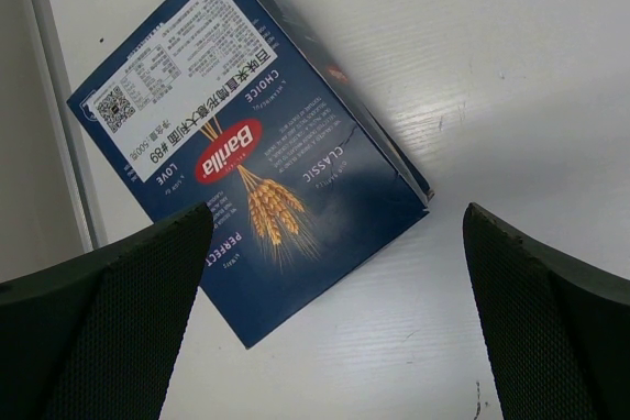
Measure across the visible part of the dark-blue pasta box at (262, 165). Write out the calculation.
Actual size ≈ 19.2 cm
Endpoints: (151, 15), (345, 276)
Apparent size = sqrt((345 - 151)^2 + (276 - 15)^2) = 325 px
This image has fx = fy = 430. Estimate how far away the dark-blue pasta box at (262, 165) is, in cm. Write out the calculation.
Depth = focal length * actual size / apparent size = 430 * 19.2 / 325 = 25.4 cm
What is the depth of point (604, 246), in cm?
27.6
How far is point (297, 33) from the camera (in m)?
0.258
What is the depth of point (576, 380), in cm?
7.1
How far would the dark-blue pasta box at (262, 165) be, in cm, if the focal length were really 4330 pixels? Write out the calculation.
Depth = focal length * actual size / apparent size = 4330 * 19.2 / 325 = 255.8 cm
